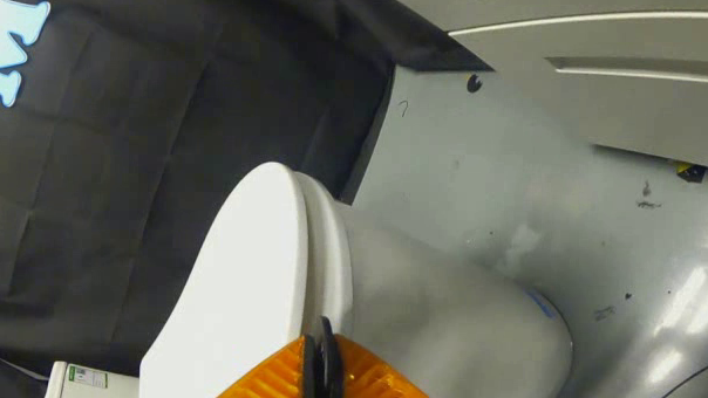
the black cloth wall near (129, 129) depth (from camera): 91.0 centimeters
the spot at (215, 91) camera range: 99.3 centimeters
